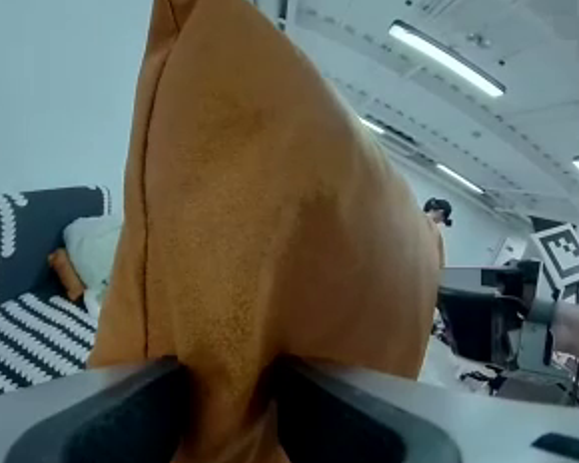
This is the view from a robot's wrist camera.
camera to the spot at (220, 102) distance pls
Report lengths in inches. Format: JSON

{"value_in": 3.6}

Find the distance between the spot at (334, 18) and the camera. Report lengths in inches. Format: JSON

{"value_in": 117.5}

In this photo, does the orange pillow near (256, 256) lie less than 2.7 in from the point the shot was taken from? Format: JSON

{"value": false}

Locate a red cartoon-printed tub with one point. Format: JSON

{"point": null}

